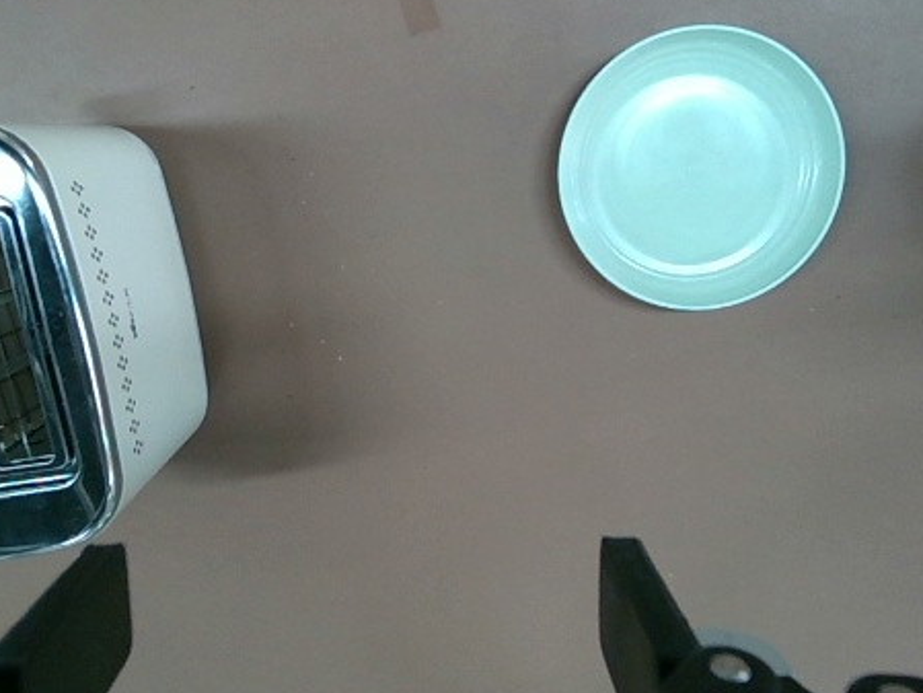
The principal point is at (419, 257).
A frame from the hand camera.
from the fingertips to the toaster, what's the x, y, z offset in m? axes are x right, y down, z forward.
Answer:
(-0.195, -0.075, 0.260)
